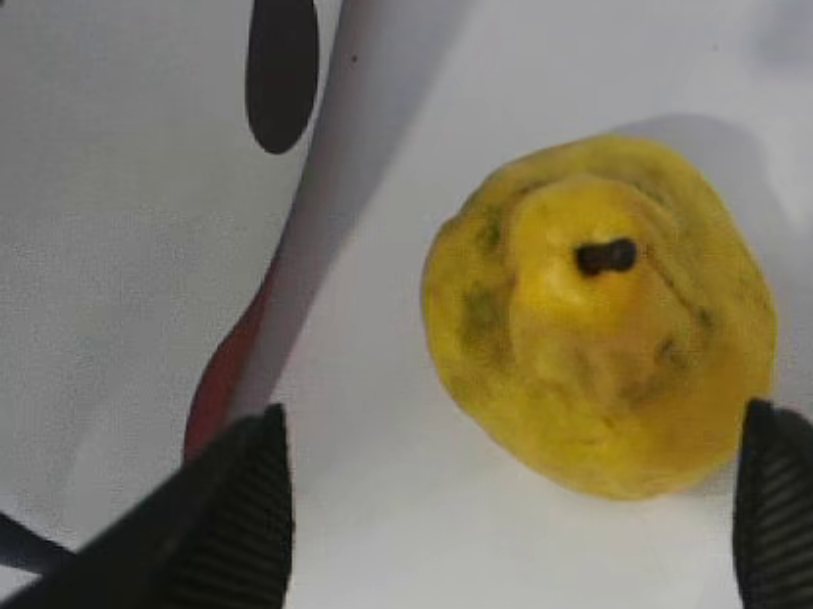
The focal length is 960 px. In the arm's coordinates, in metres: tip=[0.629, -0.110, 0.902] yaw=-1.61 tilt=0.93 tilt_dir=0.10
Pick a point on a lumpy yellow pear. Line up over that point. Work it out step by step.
Lumpy yellow pear: pixel (600, 316)
Spot straight below the gripper: (586, 593)
Offset right in the picture ≈ 0.011 m
Offset up in the picture ≈ 0.027 m
Picture right, in the arm's axes = (cos(yaw), sin(yaw)) = (cos(-1.61), sin(-1.61)) = (-0.039, -0.999)
Picture up, in the arm's axes = (-sin(yaw), cos(yaw)) = (0.999, -0.039)
Move = offset right × picture right + offset up × picture up = 0.011 × (-0.039, -0.999) + 0.027 × (0.999, -0.039) = (0.027, -0.012) m
Target = tip + move = (0.629, -0.110) + (0.027, -0.012) = (0.656, -0.122) m
Length of the move = √(0.027² + (-0.012)²) = 0.030 m
Lined up before the move (within 0.02 m)? 0.030 ≥ 0.02, so no
